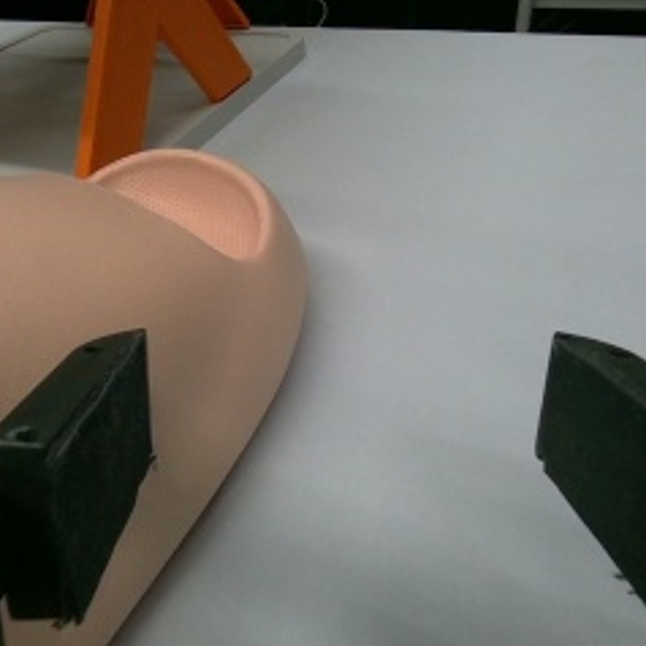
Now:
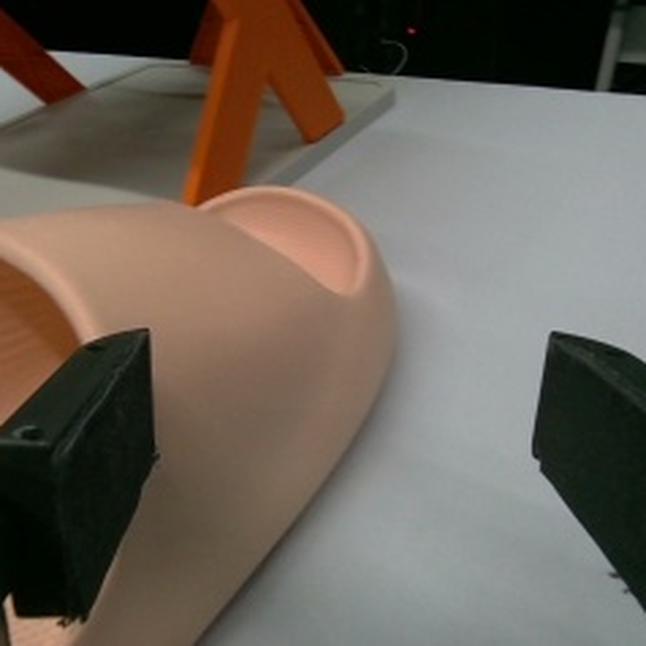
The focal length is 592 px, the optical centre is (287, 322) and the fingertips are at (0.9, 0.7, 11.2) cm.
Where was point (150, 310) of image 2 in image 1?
[7, 294]
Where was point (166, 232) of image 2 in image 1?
[33, 206]
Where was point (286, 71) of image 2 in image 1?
[181, 28]
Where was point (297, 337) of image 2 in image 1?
[189, 310]
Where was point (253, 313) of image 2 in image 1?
[135, 289]
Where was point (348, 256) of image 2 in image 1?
[250, 218]
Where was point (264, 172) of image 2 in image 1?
[168, 136]
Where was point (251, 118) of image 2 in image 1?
[144, 79]
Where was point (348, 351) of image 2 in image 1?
[252, 319]
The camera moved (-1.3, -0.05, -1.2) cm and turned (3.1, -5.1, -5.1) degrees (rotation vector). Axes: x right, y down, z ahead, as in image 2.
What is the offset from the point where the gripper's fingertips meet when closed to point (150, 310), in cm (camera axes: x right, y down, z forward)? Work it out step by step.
In image 1: (7, 294)
Lens distortion: small
With the camera's turn undone = (7, 294) rotated by (-3.1, 5.1, 5.1) degrees = (72, 305)
Shift in x = 72 - 150 = -78 px
Pixels from centre = 72 - 287 = -215 px
Depth = (focal length · move right - pixels from centre · move ahead) / shift = (592 · (-1.3) - (-215) · (-1.2)) / (-78) = (-769.6 - 258) / (-78) = -1027.6 / (-78) = 13.2 cm
Right of the camera = (x - centre x) · depth / focal length = (150 - 287) · 13.2 / 592 = -3.1 cm
Down from the camera = (y - centre y) · depth / focal length = (310 - 322) · 13.2 / 592 = -0.3 cm
From the fingertips = (right, down, depth) - fingertips = (-3.1, -0.3, 13.2) - (0.9, 0.7, 11.2) = (-4.0, -1.0, 2.0) cm
Would closing now pinch that exact spot? no
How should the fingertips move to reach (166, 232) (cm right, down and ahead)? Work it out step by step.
In image 1: (33, 206)
Lens distortion: small
With the camera's turn undone = (33, 206) rotated by (-3.1, 5.1, 5.1) degrees = (105, 223)
Shift in x = 105 - 166 = -61 px
Pixels from centre = 105 - 287 = -182 px
Depth = (focal length · move right - pixels from centre · move ahead) / shift = (592 · (-1.3) - (-182) · (-1.2)) / (-61) = (-769.6 - 218.4) / (-61) = -988 / (-61) = 16.2 cm
Right of the camera = (x - centre x) · depth / focal length = (166 - 287) · 16.2 / 592 = -3.3 cm
Down from the camera = (y - centre y) · depth / focal length = (232 - 322) · 16.2 / 592 = -2.5 cm
From the fingertips = (right, down, depth) - fingertips = (-3.3, -2.5, 16.2) - (0.9, 0.7, 11.2) = (-4.2, -3.2, 5.0) cm
Would closing now pinch that exact spot? no
